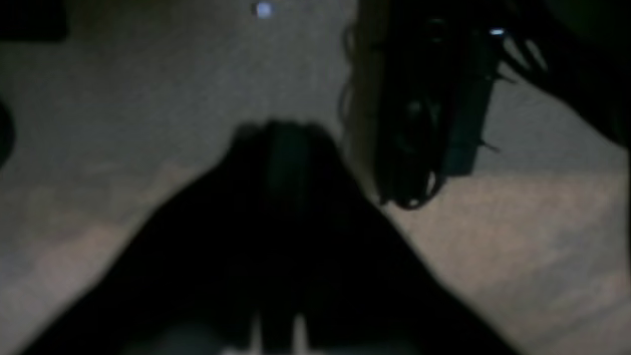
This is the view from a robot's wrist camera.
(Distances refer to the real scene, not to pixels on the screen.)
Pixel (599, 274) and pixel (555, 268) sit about 7.8 centimeters from each other.
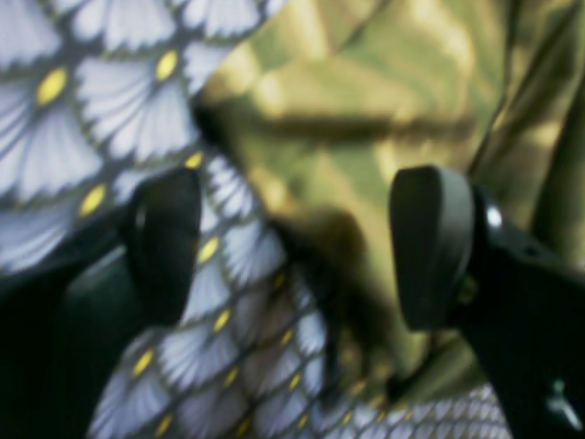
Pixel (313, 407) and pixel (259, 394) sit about 3.2 centimeters from each other.
